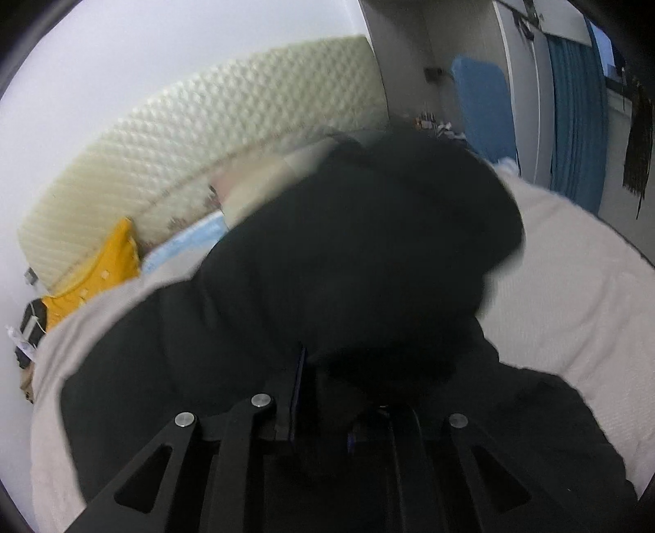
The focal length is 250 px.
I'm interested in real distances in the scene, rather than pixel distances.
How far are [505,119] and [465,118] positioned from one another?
0.26m

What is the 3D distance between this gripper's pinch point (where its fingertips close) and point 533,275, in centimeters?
35.2

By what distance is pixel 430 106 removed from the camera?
3.145 ft

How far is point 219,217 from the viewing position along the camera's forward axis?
73.1 cm

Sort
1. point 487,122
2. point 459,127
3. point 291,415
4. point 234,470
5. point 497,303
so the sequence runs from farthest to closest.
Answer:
point 459,127, point 487,122, point 497,303, point 291,415, point 234,470

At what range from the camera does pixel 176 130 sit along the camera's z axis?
2.075ft

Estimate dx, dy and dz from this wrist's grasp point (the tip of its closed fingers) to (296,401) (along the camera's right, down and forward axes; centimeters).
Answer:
(-1.0, 0.4, -5.4)

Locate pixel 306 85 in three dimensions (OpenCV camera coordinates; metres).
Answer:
(-0.072, -0.733, 0.708)

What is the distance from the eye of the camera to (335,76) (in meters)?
0.72

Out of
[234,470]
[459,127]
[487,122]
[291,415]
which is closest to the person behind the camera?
[234,470]

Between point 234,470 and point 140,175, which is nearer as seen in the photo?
point 234,470

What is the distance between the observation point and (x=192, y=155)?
2.320 feet

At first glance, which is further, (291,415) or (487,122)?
(487,122)

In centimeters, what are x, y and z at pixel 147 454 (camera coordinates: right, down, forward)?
(-5.1, 4.8, 4.5)

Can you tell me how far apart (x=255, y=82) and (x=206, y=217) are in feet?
1.72

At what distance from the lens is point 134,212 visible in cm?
70.0

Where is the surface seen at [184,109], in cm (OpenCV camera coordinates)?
(-48.7, -60.5, 60.4)

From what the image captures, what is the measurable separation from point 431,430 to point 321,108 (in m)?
1.01

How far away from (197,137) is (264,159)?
27.2cm

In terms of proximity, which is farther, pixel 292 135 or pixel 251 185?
pixel 292 135

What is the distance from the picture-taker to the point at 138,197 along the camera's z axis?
0.69m

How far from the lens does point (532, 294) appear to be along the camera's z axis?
0.26 meters

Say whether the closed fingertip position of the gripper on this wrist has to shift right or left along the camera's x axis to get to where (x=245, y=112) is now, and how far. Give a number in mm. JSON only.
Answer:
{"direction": "left", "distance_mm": 283}

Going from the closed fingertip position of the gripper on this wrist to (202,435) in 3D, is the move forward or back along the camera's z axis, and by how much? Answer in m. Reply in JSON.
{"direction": "back", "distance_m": 0.069}

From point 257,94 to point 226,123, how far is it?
15.2 cm

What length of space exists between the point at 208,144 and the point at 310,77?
1.462 feet

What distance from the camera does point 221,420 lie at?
69mm
